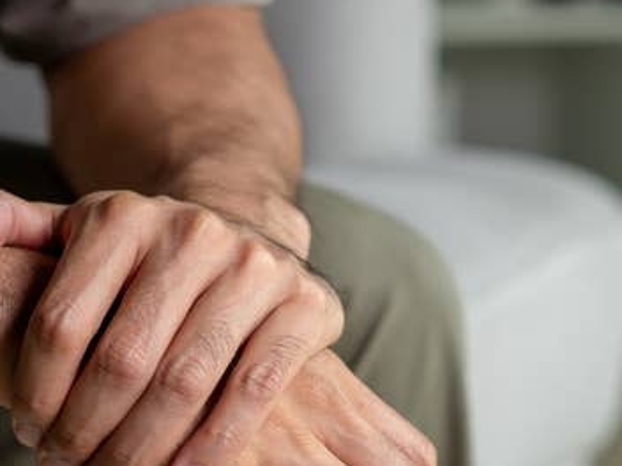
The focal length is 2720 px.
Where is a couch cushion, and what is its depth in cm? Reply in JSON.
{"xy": [522, 295], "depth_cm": 151.5}
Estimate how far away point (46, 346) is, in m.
1.008
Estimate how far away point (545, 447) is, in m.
1.563
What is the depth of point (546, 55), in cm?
298.7
